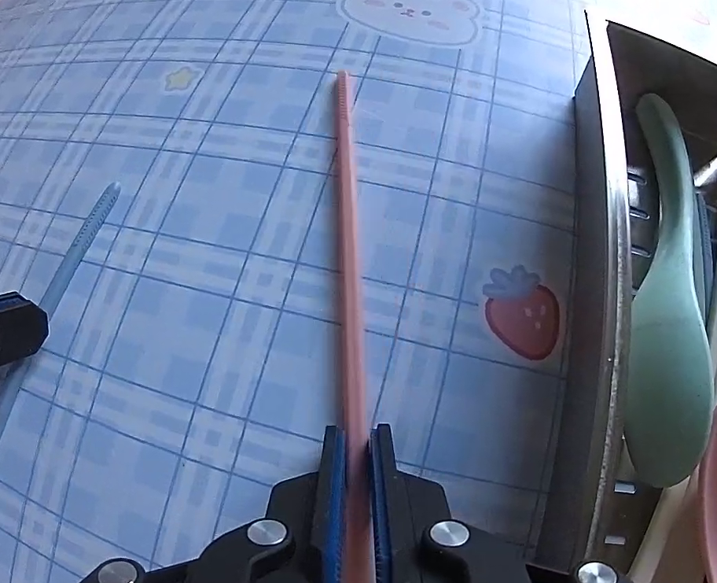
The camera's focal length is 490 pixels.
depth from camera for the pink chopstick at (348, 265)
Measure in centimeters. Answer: 14.7 centimeters
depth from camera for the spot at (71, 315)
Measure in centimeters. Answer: 14.5 centimeters
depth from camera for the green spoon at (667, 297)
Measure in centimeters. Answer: 11.5 centimeters
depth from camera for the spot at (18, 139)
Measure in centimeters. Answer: 17.9 centimeters
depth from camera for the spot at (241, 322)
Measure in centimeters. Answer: 14.3 centimeters
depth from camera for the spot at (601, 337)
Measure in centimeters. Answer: 10.3 centimeters
